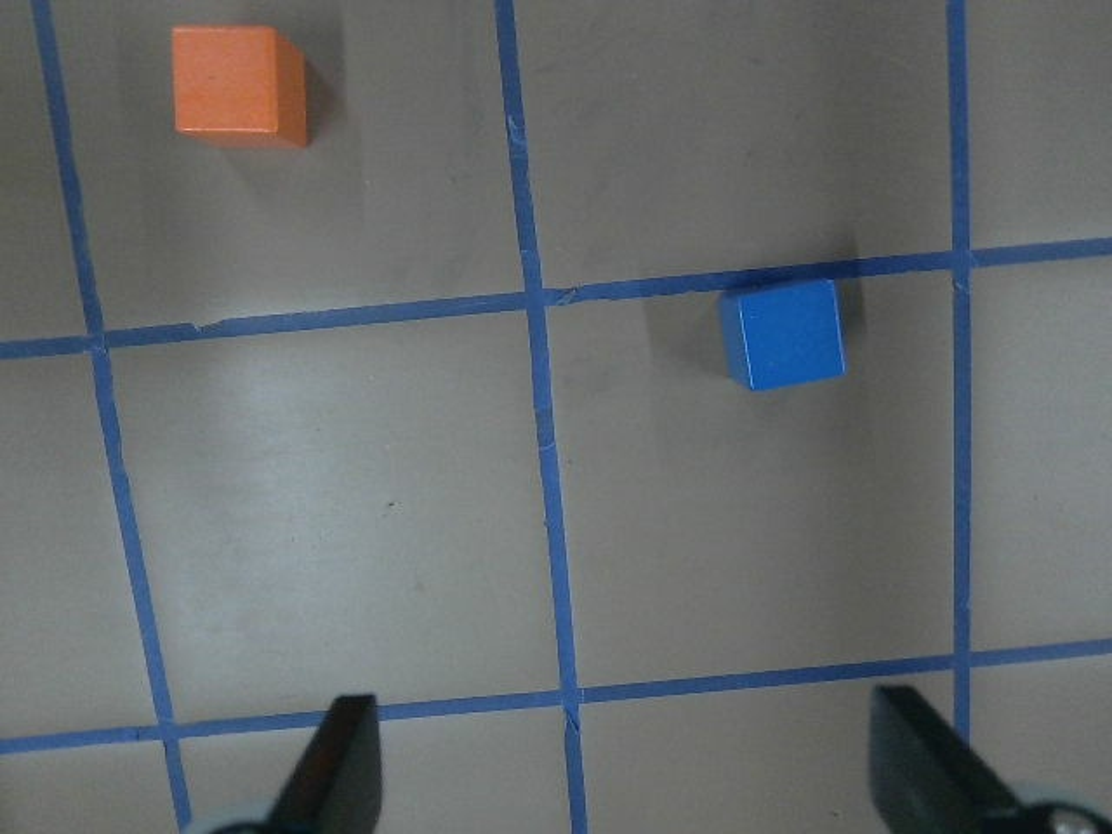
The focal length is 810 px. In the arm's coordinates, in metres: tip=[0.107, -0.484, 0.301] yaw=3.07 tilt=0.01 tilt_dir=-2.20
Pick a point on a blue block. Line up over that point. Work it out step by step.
Blue block: pixel (782, 330)
Spot straight below the gripper: (578, 463)
Offset right in the image ≈ 0.101 m
Offset up in the image ≈ 0.074 m
Image right, in the arm's axes = (cos(yaw), sin(yaw)) = (cos(3.07), sin(3.07)) = (-0.997, 0.072)
Image up, in the arm's axes = (-sin(yaw), cos(yaw)) = (-0.072, -0.997)
Move = offset right · image right + offset up · image up = 0.101 · (-0.997, 0.072) + 0.074 · (-0.072, -0.997) = (-0.106, -0.067) m
New position = tip + move = (0.107, -0.484) + (-0.106, -0.067) = (0.001, -0.551) m
Distance to move = √((-0.106)² + (-0.067)²) = 0.125 m
Lined up already (within 0.02 m)? 0.125 ≥ 0.02, so no
